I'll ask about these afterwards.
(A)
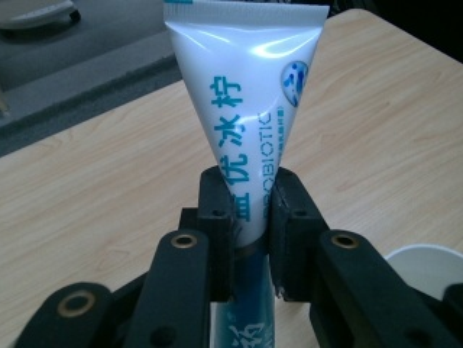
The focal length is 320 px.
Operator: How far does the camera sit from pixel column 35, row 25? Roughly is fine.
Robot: 151 cm
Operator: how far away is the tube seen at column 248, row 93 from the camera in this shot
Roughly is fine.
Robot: 8 cm
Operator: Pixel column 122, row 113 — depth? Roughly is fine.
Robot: 39 cm
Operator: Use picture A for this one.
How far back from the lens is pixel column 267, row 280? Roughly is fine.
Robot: 10 cm
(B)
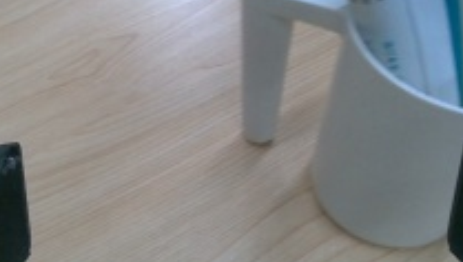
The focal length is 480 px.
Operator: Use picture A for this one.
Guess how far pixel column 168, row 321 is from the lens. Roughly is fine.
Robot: 5 cm
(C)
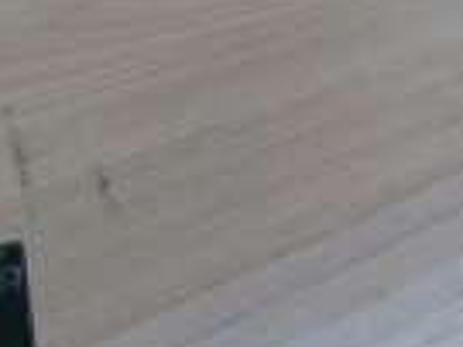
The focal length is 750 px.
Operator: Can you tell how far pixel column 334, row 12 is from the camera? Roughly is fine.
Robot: 23 cm
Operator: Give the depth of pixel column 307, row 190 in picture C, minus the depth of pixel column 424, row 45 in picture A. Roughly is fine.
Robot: -26 cm
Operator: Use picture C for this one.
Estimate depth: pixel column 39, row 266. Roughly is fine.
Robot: 20 cm
